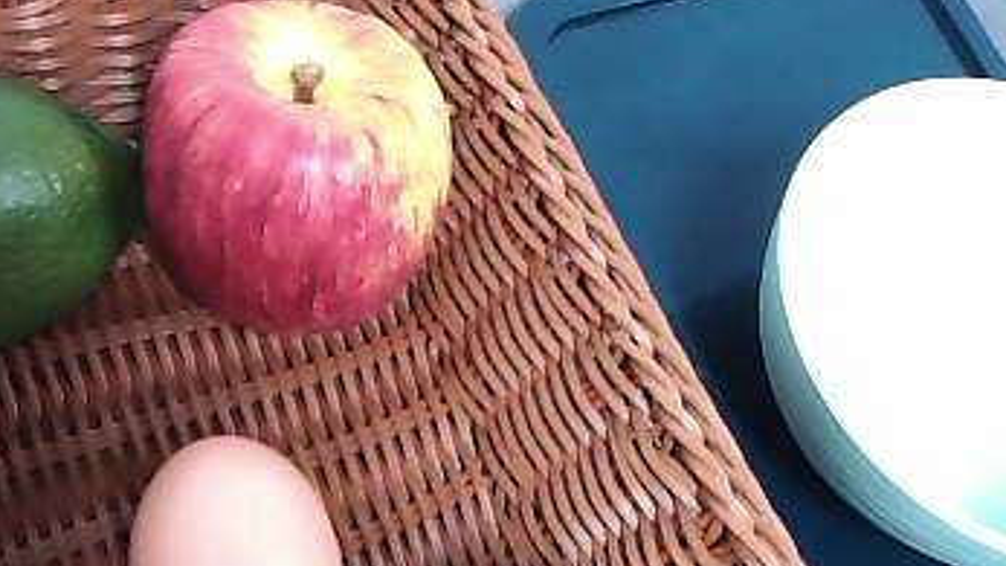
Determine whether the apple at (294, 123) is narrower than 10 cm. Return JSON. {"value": true}
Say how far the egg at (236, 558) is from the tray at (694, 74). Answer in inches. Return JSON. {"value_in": 9.0}
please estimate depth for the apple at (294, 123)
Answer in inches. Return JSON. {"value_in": 10.9}
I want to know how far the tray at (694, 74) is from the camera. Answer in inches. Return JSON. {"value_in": 16.4}
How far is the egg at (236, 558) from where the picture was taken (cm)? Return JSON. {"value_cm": 26.6}
